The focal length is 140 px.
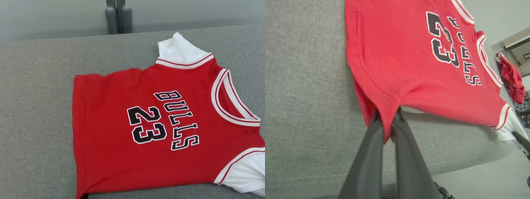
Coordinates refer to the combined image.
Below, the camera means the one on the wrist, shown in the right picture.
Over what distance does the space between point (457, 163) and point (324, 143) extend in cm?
20.6

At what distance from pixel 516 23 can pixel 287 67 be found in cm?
125.0

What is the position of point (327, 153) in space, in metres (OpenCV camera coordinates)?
(-0.058, 0.045, 0.107)

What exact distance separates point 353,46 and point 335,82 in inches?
1.68

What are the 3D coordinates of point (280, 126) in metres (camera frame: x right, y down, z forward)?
(-0.085, 0.020, 0.088)

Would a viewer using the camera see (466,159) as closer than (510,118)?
Yes

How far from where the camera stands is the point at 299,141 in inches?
3.75

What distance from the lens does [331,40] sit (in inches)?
4.68

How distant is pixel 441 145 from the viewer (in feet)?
0.667

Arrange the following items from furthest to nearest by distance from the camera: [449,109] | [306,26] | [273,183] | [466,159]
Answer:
[466,159] > [449,109] > [306,26] > [273,183]

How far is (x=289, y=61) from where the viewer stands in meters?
0.095

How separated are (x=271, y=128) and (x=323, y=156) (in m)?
0.043

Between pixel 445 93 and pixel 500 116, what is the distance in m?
0.183

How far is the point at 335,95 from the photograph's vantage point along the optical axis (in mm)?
116

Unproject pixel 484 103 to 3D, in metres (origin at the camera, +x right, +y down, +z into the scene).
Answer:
(0.181, 0.007, 0.295)

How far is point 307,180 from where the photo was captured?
3.79 inches

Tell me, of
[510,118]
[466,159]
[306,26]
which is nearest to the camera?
[306,26]

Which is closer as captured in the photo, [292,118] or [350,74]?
[292,118]

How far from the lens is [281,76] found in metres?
0.091

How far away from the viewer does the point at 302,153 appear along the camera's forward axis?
96 millimetres

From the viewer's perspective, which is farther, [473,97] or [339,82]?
[473,97]

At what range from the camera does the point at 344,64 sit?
0.124 meters

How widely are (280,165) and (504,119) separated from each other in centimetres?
39.0
